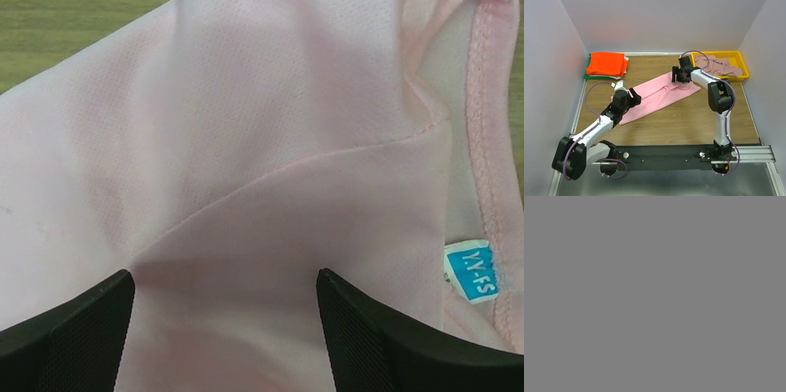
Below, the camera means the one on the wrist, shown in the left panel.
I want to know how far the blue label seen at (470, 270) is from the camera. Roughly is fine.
14 centimeters
